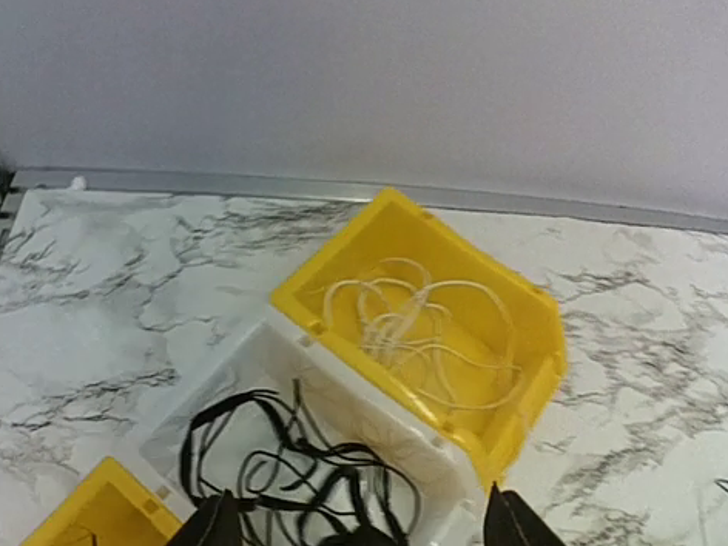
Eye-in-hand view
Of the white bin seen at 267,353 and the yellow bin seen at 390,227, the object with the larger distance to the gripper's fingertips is the yellow bin.
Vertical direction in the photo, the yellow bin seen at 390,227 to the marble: down.
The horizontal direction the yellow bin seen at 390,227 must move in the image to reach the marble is right.
